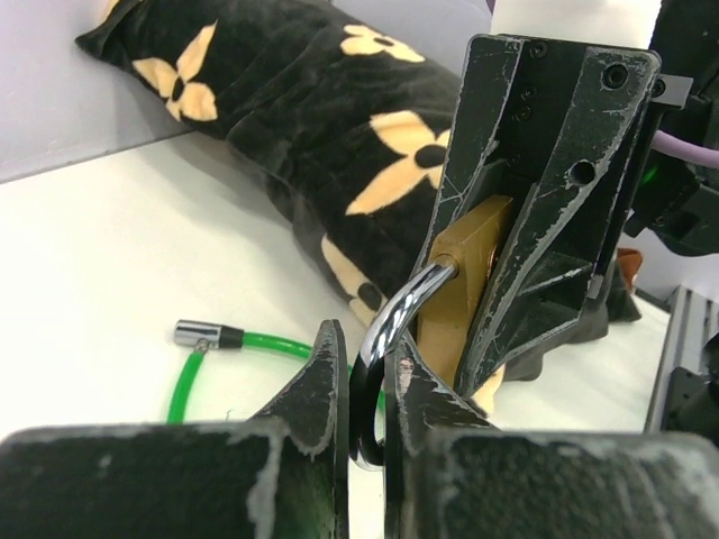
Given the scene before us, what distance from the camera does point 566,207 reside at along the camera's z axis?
0.154 metres

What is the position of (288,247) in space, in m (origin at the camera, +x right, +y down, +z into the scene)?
(-0.083, -0.026, 0.574)

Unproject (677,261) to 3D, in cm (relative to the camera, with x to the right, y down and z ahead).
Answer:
(47.1, -1.3, 69.5)

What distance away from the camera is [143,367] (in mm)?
412

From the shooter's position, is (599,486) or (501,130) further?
(501,130)

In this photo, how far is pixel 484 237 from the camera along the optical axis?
0.155 metres

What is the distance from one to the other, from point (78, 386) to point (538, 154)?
381 mm

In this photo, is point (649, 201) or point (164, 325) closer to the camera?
point (649, 201)

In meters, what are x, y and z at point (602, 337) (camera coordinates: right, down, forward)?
(0.295, 0.082, 0.575)

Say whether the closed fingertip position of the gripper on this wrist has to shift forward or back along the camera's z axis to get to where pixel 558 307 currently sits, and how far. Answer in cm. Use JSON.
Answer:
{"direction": "forward", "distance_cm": 4.0}

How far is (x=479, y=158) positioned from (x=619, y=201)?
0.059 m

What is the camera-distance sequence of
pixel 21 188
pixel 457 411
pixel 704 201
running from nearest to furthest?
pixel 457 411 < pixel 704 201 < pixel 21 188

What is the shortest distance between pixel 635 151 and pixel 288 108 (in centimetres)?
38.3

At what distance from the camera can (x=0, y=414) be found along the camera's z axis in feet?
1.171

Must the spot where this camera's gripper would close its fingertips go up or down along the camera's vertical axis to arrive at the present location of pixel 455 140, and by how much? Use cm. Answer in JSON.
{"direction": "up", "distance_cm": 6.6}

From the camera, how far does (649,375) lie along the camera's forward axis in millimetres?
543

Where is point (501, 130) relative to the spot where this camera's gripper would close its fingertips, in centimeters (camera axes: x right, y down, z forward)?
(4.8, -7.0, 2.6)

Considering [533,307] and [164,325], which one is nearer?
[533,307]

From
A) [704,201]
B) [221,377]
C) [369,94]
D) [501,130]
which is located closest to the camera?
[501,130]

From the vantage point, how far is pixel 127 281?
481mm

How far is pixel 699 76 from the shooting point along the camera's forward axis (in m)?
0.212

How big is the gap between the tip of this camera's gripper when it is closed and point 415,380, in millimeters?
51

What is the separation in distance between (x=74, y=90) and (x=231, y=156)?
201 millimetres

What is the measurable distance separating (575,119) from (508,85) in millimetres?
27

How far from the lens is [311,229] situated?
53.3cm

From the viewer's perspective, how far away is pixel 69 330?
0.423m

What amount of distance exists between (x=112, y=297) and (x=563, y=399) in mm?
453
